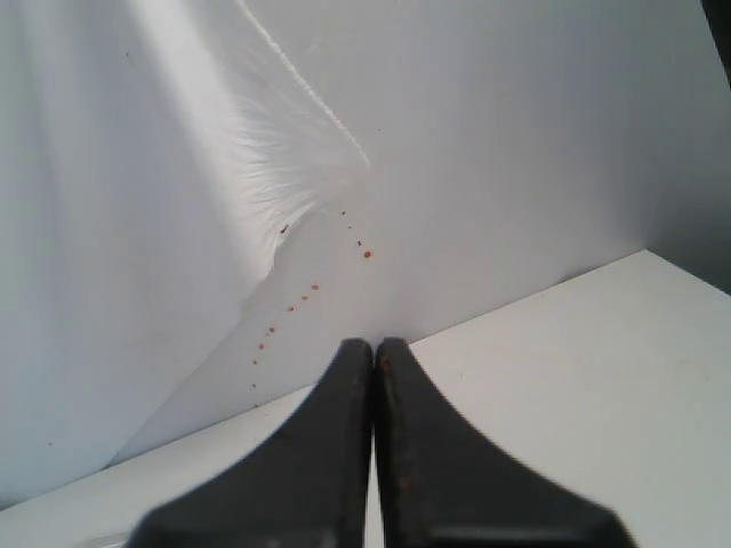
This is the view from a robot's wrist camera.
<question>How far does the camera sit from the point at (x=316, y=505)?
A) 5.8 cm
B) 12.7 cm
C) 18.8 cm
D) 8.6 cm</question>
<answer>A)</answer>
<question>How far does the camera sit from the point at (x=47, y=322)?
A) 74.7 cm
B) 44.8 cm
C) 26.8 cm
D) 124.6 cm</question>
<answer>A)</answer>
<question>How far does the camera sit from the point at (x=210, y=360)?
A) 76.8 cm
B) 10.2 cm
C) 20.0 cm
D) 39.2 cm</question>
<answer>A)</answer>
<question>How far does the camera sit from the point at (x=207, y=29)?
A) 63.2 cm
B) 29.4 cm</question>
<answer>A)</answer>
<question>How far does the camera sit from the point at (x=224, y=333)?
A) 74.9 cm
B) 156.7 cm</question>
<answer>A)</answer>
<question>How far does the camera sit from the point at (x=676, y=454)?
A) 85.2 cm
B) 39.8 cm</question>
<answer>B)</answer>
